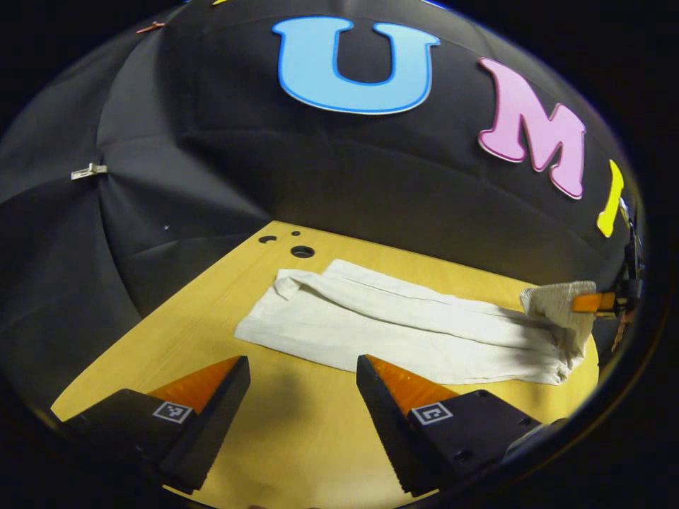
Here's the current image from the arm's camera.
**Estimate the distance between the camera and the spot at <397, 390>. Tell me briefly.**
That's 9.6cm.

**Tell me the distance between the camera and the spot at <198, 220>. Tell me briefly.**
Roughly 51.2cm from the viewpoint.

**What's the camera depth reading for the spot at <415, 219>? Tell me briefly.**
About 48.1cm from the camera.

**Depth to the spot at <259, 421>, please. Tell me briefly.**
It's roughly 16.1cm from the lens.

